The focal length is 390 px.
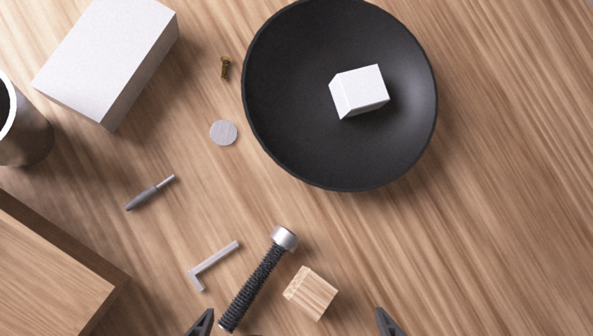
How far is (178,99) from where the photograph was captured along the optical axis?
1.115 ft

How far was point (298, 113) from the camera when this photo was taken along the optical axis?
355 millimetres

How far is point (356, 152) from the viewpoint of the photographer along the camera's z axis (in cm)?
35.8

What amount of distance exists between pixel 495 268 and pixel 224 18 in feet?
1.15

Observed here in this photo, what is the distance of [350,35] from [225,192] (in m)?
0.19

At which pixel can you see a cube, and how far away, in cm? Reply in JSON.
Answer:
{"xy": [310, 292], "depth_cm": 30.6}

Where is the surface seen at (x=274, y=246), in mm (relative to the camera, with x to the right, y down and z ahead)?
(-18, 65, 322)

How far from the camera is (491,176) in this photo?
38.8 centimetres

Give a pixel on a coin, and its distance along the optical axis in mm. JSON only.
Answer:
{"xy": [223, 132], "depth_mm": 341}

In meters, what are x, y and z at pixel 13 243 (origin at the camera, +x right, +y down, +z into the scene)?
(-0.215, 0.058, 0.295)

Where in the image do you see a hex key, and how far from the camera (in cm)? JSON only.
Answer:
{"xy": [209, 263], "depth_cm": 31.8}

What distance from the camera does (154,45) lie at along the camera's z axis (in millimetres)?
310

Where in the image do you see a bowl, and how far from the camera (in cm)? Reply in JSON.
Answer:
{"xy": [307, 104], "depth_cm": 35.8}

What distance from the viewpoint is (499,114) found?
402 millimetres

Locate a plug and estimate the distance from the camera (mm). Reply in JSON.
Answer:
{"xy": [147, 194], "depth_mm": 315}

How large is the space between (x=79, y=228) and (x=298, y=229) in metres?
0.18

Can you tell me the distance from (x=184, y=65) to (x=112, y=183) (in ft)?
0.39

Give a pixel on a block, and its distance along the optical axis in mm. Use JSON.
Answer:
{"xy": [359, 91], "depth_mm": 339}

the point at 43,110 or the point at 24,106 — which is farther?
the point at 43,110

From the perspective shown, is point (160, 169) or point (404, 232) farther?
point (404, 232)

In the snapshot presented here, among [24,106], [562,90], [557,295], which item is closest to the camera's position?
[24,106]

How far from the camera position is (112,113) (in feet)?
0.99

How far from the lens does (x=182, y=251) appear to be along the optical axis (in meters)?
0.32
